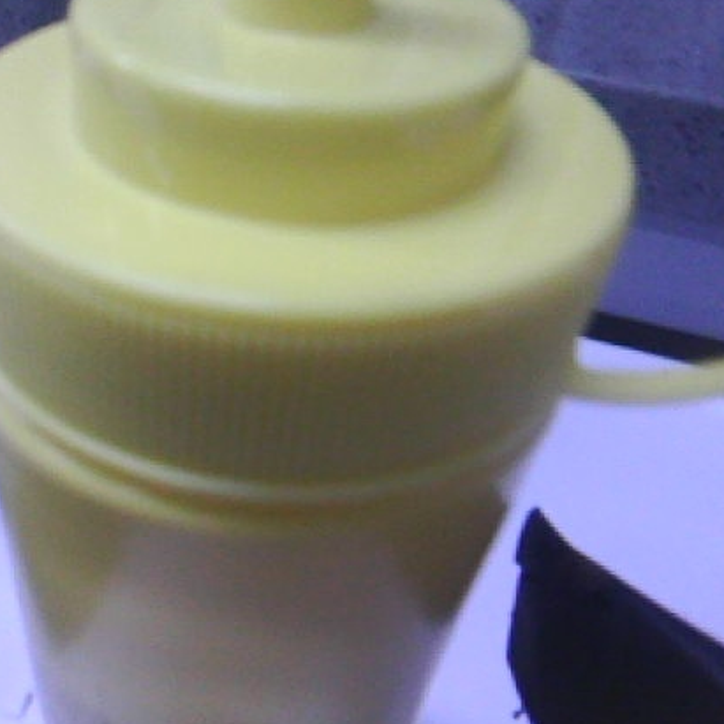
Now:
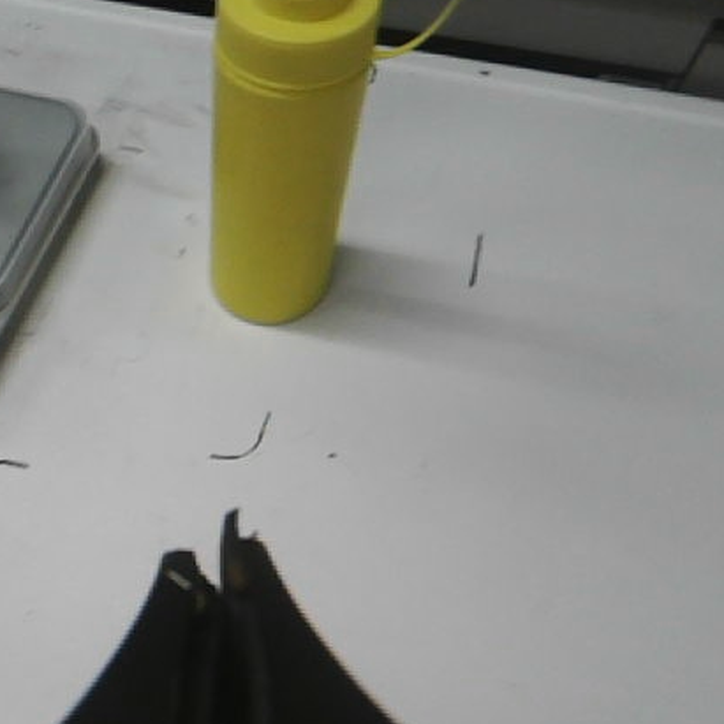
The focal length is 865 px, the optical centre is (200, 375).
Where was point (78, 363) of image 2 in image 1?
out of view
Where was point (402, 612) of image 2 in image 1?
out of view
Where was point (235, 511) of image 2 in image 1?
out of view
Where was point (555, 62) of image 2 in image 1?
out of view
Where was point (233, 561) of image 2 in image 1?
on the gripper
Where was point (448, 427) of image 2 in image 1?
out of view
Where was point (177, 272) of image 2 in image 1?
out of view
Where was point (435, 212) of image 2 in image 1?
hidden
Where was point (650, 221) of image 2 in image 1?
out of view
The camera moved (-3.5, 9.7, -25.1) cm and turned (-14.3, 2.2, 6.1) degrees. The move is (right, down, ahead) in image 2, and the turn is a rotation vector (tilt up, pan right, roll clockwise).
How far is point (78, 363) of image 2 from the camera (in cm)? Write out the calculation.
In image 1: out of view, so can't triangulate
Estimated depth ≈ 43.3 cm
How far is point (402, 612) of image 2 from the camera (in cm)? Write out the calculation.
In image 1: out of view, so can't triangulate
Estimated depth ≈ 36.2 cm
